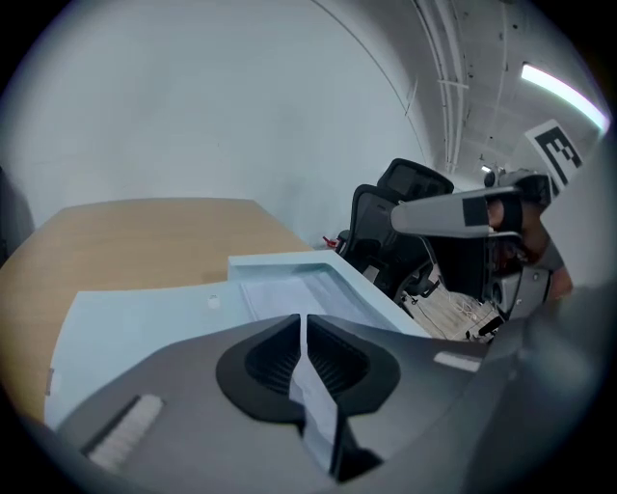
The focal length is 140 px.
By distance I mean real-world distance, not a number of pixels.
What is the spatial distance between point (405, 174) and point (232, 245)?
2.339 ft

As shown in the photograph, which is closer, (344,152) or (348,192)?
(344,152)

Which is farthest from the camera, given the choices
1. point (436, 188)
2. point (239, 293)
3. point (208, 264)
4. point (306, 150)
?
point (306, 150)

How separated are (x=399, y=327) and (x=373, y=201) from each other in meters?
0.610

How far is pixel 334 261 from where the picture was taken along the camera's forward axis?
320mm

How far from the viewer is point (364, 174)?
4.430ft

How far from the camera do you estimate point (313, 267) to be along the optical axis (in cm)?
31.2

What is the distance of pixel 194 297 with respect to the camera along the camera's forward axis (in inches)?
7.94

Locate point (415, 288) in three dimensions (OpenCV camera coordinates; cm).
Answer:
(88.7, 36.4, 100.4)

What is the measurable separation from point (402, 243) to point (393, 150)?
1554mm

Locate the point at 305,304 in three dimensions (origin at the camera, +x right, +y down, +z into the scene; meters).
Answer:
(-0.003, 0.113, 0.262)

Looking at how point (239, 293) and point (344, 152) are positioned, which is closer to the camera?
point (239, 293)

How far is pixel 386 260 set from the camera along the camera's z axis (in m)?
0.766

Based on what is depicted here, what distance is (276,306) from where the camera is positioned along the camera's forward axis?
0.242 metres

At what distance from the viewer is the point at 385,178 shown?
617mm

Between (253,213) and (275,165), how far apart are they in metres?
0.366

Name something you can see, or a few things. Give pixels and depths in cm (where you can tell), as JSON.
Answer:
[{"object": "folder", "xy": [136, 329]}, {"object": "whitish sheet", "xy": [290, 290], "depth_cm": 28.0}]

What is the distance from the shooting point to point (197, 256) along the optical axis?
0.964 ft
